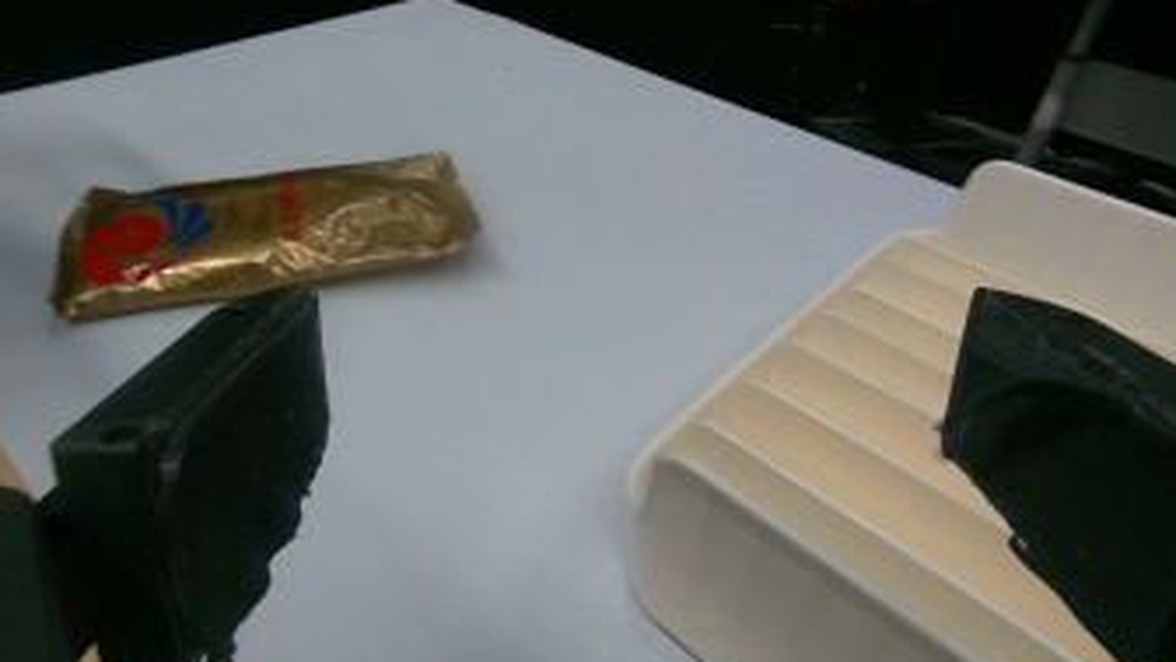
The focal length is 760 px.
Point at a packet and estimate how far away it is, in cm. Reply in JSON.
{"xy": [197, 243], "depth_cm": 35.7}
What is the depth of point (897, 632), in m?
0.158
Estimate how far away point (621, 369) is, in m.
0.340
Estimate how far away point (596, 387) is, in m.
0.329
